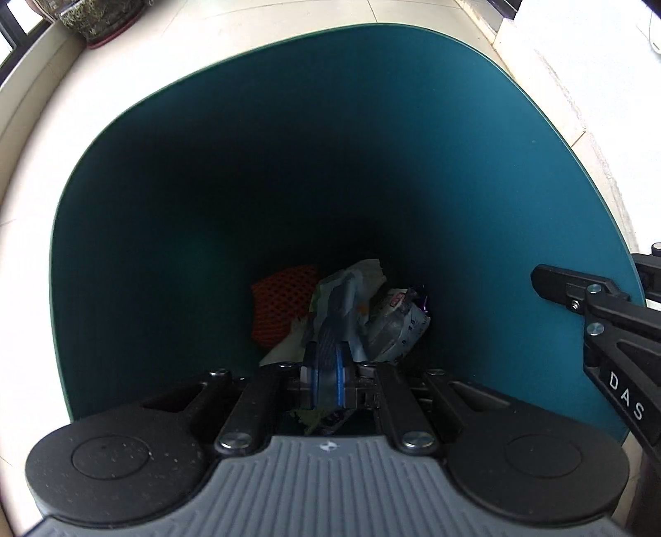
Input: Need to know the nearer one: the spot at column 381, row 507 or the spot at column 139, row 87.
Output: The spot at column 381, row 507.
Input: In this picture, how far from the camera is the spot at column 295, row 72 (cm)?
Output: Approx. 13.3 cm.
Input: Calculate the distance from the spot at column 295, row 72 to the spot at column 321, row 26. In cm, please.
Output: Approx. 63.2 cm.
Input: Please report how much more distance separates the camera from the spot at column 269, row 102 than from the spot at column 474, row 446. In cm, please.
Output: Approx. 9.3 cm.
Input: What distance is the spot at column 321, row 26 from the camera at (cm)?
Output: Approx. 54.9 cm.
